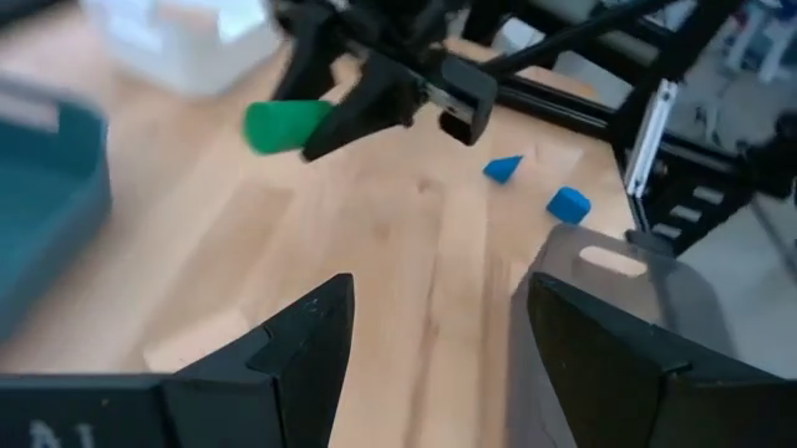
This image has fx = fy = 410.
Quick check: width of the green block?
1 inch
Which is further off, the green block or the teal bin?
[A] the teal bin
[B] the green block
A
